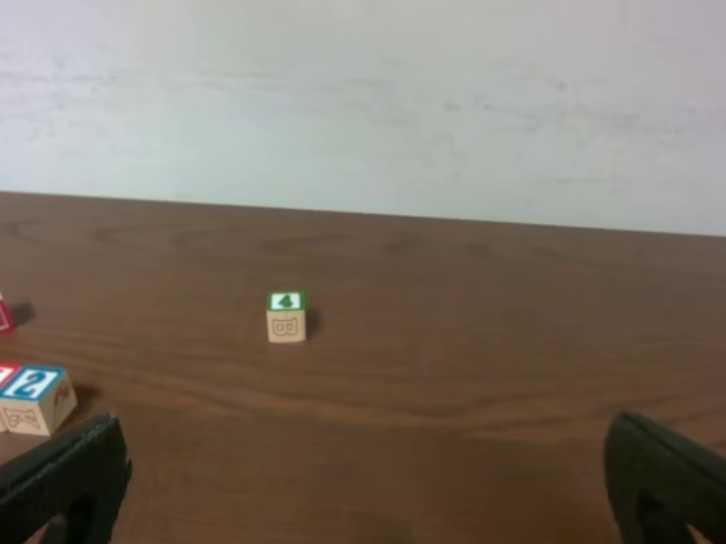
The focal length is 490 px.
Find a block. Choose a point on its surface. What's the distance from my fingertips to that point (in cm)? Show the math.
Where the fingertips would meet: at (356, 451), depth ~ 9.5 cm
Block: at (37, 399), depth ~ 29.0 cm
Forward = object depth - fingertip depth = 29.0 - 9.5 = 19.5 cm
Right of the fingertips ~ -19.1 cm
Down from the fingertips ~ 4.2 cm
Distance = sqrt(forward**2 + right**2 + down**2) = sqrt(19.5**2 + (-19.1)**2 + 4.2**2) = 27.6 cm
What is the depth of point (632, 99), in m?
0.549
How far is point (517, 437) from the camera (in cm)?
31.8
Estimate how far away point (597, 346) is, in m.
0.402
